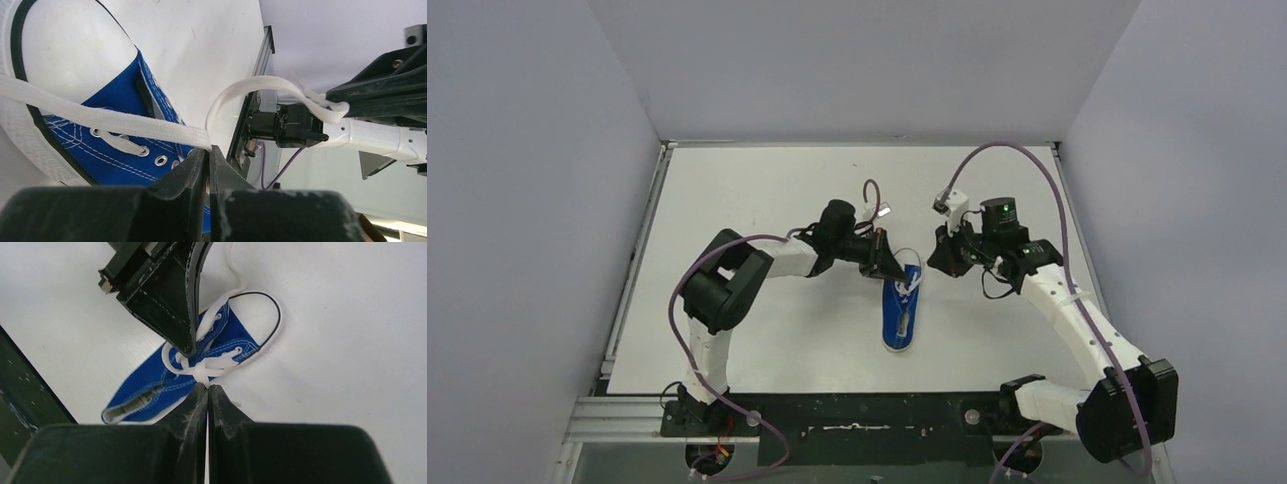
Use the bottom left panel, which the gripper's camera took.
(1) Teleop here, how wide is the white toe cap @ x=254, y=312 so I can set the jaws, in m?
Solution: Looks like 0.044 metres.
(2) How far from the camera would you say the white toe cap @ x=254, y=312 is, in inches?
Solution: Depth: 10.2 inches.
